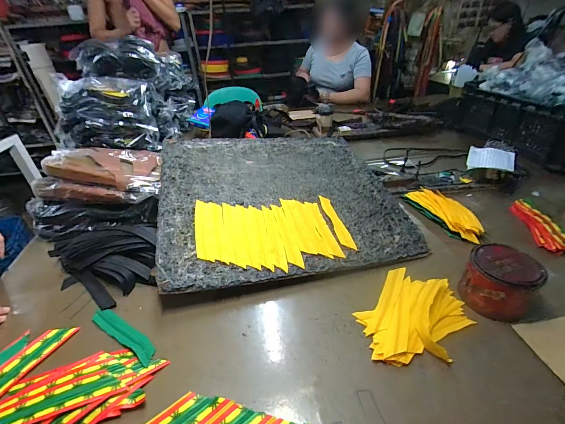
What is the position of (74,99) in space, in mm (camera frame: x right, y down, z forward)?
(-619, -334, 876)

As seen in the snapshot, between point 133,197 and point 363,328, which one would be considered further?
point 133,197

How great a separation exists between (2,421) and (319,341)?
0.44 meters

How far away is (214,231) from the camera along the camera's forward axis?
63.0 centimetres

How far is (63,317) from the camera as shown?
0.55m

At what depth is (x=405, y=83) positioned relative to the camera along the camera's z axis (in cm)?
233.3

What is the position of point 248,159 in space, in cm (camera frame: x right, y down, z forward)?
(-9.9, -15.4, 86.0)

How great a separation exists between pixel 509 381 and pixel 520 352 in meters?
0.06

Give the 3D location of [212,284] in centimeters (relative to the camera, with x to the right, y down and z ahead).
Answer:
(-12.9, 13.3, 54.2)

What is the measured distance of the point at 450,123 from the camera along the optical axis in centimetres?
146.4

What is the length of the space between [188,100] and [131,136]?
586 millimetres

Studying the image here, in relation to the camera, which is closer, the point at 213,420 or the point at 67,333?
the point at 213,420

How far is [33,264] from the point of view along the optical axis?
26.52 inches

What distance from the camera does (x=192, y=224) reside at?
2.092 ft

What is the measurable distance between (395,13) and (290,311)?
7.676 feet

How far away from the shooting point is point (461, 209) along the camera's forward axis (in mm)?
728

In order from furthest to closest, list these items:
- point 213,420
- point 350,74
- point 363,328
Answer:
point 350,74, point 363,328, point 213,420

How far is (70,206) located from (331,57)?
168.0 centimetres

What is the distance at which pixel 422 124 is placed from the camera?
1.26 metres

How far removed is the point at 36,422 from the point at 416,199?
2.768 ft

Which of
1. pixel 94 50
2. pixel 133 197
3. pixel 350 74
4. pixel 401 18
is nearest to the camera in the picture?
pixel 133 197

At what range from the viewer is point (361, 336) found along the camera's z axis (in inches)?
19.27

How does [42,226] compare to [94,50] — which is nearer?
[42,226]
